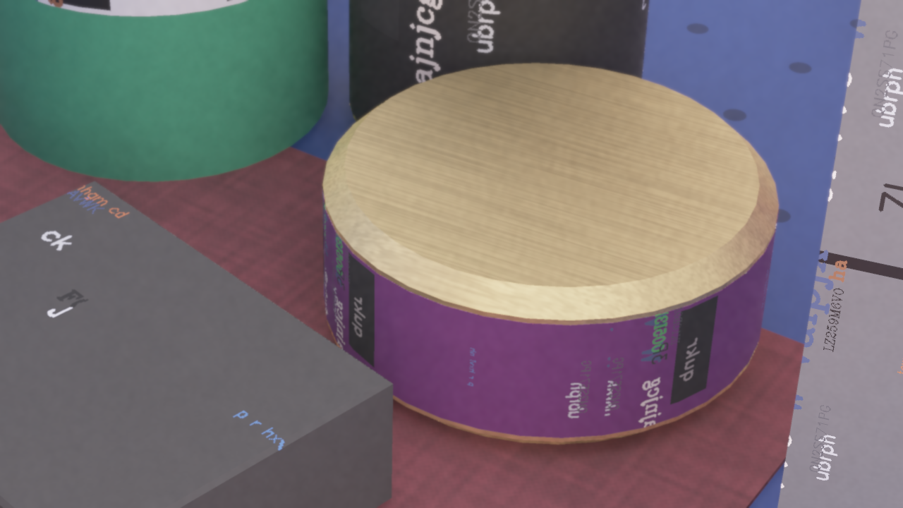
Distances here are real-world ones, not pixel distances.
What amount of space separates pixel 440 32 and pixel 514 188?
0.187 ft

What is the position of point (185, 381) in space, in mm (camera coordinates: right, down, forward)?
(-44, 21, 320)

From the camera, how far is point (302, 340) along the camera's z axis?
33.0cm

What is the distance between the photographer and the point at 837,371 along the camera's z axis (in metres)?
0.23

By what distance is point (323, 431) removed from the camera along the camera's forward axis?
0.31 meters

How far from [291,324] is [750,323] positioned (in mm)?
85

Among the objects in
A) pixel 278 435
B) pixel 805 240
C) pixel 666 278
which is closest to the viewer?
pixel 278 435

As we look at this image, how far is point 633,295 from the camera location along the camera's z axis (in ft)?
1.09

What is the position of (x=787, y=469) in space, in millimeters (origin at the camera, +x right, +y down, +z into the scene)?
(41, 27, 240)

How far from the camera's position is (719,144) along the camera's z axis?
36.9 centimetres

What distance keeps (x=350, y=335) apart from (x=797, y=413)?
5.37 inches

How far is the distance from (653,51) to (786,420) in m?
0.14

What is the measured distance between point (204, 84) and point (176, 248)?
0.216 ft

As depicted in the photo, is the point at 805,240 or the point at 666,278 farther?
the point at 805,240

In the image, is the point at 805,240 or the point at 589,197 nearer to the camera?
the point at 589,197

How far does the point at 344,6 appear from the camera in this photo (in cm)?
48.7

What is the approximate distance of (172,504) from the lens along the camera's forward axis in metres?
0.30

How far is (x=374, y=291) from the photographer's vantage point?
1.128 ft

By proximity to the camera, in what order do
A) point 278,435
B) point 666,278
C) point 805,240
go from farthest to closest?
point 805,240 > point 666,278 > point 278,435

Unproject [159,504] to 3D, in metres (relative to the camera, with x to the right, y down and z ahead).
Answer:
(-0.044, 0.038, 0.295)

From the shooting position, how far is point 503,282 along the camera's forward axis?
1.086ft

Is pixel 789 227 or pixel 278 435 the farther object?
pixel 789 227

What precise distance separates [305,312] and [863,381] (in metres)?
0.17
